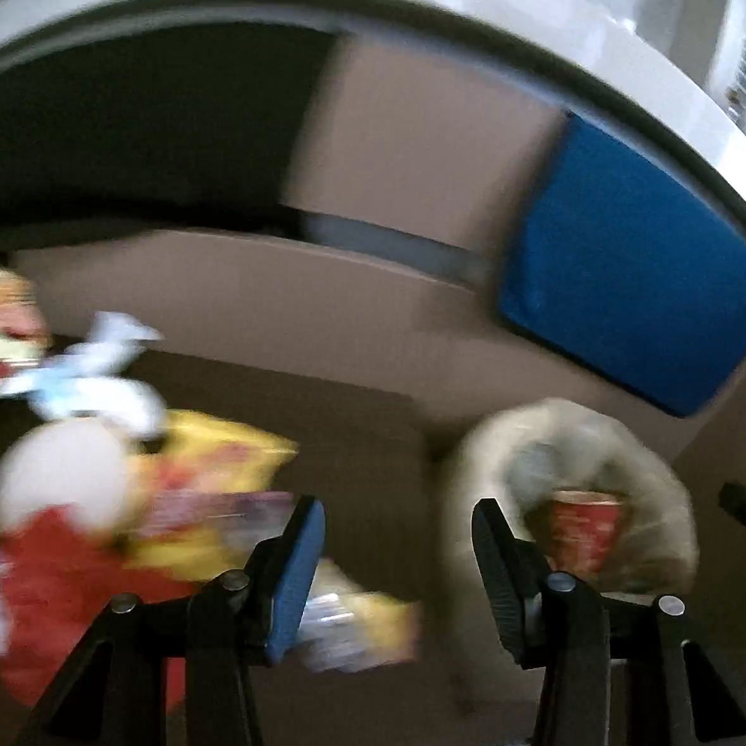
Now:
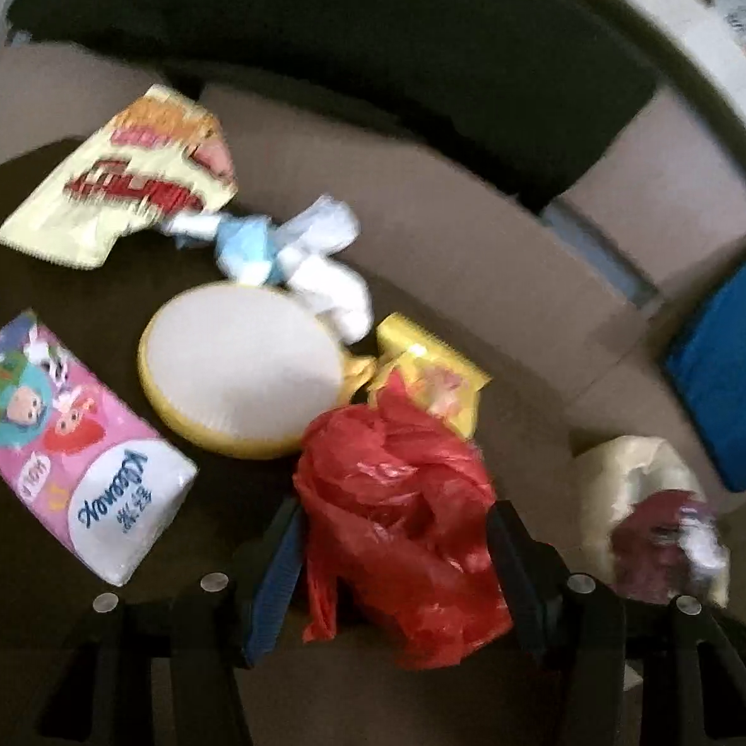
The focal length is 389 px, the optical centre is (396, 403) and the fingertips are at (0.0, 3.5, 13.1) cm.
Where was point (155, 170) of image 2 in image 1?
out of view
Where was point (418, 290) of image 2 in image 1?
[230, 356]
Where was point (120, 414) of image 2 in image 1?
out of view
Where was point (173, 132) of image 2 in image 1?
out of view
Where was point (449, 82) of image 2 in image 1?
[150, 168]
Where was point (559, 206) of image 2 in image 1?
[316, 216]
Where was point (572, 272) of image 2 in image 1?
[359, 274]
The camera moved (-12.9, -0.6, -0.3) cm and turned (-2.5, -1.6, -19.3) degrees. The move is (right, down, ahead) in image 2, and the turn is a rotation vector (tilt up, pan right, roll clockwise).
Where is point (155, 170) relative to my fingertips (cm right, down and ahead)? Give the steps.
In image 1: out of view, so can't triangulate
Depth by eye ~ 16.3 cm
Right of the camera ~ -14.0 cm
Down from the camera ~ -13.6 cm
Offset = (right, down, depth) - fingertips = (-14.0, -13.6, 16.3) - (0.0, 3.5, 13.1) = (-14.0, -17.1, 3.2) cm
Between the fingers? no
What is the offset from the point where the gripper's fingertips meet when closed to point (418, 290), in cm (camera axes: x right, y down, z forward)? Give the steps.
In image 1: (230, 356)
Lens distortion: too large to triangulate
Depth by eye ~ 31.2 cm
Right of the camera ~ 1.9 cm
Down from the camera ~ -9.4 cm
Offset = (right, down, depth) - fingertips = (1.9, -9.4, 31.2) - (0.0, 3.5, 13.1) = (1.9, -12.9, 18.1) cm
Between the fingers? no
